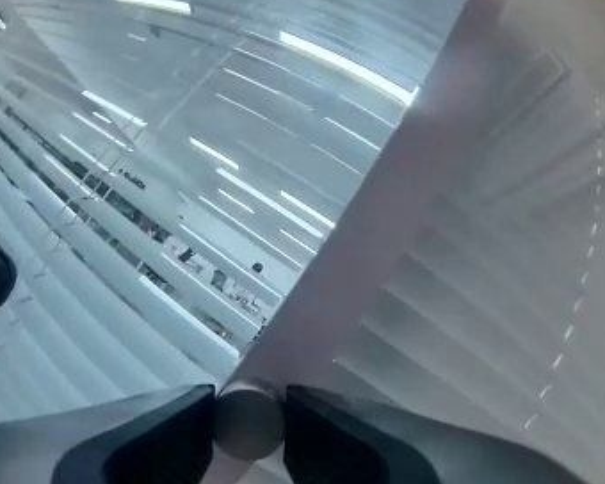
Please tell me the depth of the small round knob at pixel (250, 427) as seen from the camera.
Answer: Around 9.0 centimeters
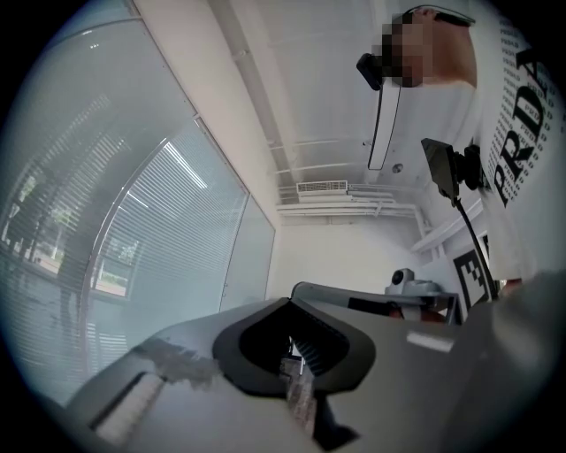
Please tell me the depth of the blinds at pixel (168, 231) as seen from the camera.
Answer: Around 70.9 centimeters
